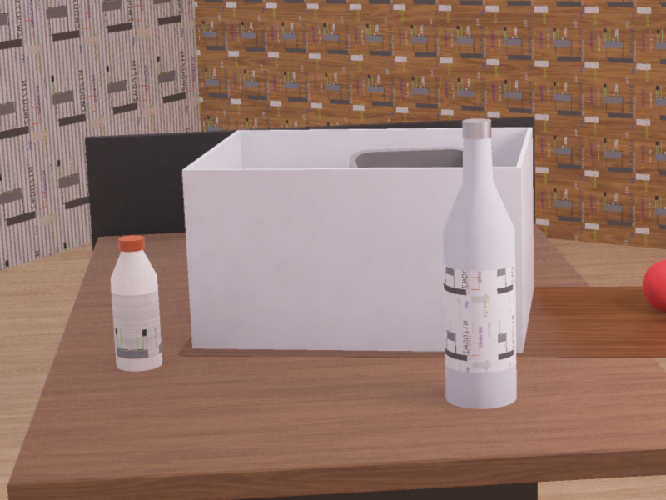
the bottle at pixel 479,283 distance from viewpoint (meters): 1.69
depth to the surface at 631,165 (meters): 5.32
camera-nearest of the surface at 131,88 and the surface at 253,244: surface at 253,244
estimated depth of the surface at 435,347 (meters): 1.94
